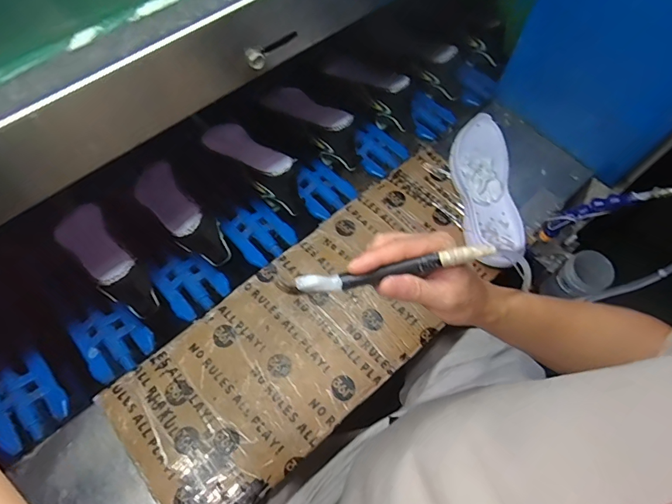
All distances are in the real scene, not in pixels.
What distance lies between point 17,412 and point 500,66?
44.29 inches

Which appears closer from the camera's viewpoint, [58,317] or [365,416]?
[58,317]

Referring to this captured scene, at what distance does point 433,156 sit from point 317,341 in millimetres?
406

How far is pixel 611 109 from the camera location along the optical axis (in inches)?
39.03

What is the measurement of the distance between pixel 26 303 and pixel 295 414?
45.3 centimetres

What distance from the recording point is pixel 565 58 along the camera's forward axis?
35.29 inches

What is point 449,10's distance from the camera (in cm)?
88.8

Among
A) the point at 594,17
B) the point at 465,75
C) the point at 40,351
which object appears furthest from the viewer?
the point at 465,75

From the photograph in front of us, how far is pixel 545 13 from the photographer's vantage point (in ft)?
2.618

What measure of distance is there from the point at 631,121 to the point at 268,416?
1.062 m

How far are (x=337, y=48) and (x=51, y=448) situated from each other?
825 millimetres

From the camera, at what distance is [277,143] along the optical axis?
0.820m

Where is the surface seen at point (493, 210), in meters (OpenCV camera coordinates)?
(0.262, -0.069, 0.696)

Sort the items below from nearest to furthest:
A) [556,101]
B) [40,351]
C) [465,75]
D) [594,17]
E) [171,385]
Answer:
[171,385], [40,351], [594,17], [465,75], [556,101]

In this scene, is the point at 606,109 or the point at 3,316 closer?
the point at 3,316

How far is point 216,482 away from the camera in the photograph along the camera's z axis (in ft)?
1.713

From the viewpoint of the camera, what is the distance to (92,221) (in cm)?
66.3

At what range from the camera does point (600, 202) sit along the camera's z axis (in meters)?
0.619

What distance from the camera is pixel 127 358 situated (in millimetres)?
617

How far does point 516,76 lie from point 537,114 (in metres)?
0.139

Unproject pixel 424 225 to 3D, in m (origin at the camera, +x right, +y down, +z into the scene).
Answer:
(0.148, -0.044, 0.703)

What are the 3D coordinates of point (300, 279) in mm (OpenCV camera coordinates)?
(-28, 22, 333)

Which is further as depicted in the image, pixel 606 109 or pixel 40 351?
pixel 606 109
